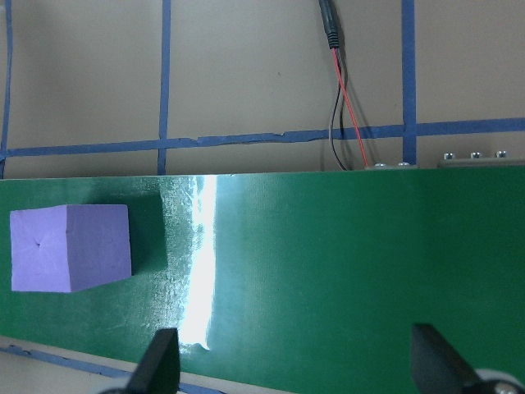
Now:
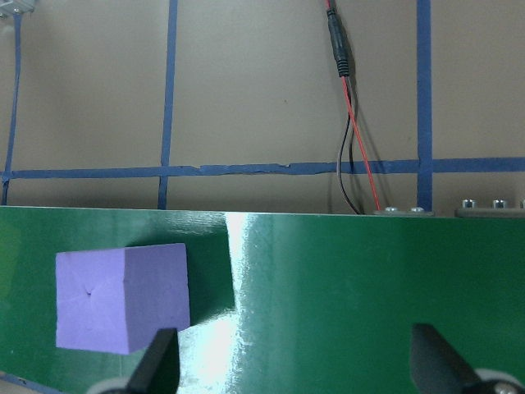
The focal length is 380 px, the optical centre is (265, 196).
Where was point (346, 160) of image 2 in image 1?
[337, 127]
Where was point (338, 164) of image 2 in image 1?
[330, 131]
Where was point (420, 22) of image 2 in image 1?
out of view
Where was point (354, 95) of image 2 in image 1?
[344, 66]
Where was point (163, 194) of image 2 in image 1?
[162, 165]
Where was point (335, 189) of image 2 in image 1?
[327, 154]
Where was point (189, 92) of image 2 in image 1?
[184, 67]
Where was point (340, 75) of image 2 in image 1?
[331, 47]
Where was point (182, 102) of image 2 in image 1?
[178, 76]
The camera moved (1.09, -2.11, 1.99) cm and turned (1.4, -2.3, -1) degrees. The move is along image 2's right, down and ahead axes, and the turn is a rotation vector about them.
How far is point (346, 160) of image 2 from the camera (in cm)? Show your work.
In image 1: (337, 127)
Lens distortion: small
Without the rotation = (337, 127) rotated by (-1.4, 2.3, 1) degrees = (354, 137)
Disparity in y = 137 - 160 = -23 px
Pixels from centre = 137 - 196 = -59 px
Depth = (focal length * move down - pixels from centre * move ahead) / disparity = (380 * (-2.11) - (-59) * 1.99) / (-23) = (-801.8 - (-117.41)) / (-23) = -684.39 / (-23) = 29.8 cm
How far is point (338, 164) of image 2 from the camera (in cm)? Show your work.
In image 1: (330, 131)
Lens distortion: small
Without the rotation = (330, 131) rotated by (-1.4, 2.3, 1) degrees = (347, 141)
Disparity in y = 141 - 164 = -23 px
Pixels from centre = 141 - 196 = -55 px
Depth = (focal length * move down - pixels from centre * move ahead) / disparity = (380 * (-2.11) - (-55) * 1.99) / (-23) = (-801.8 - (-109.45)) / (-23) = -692.35 / (-23) = 30.1 cm
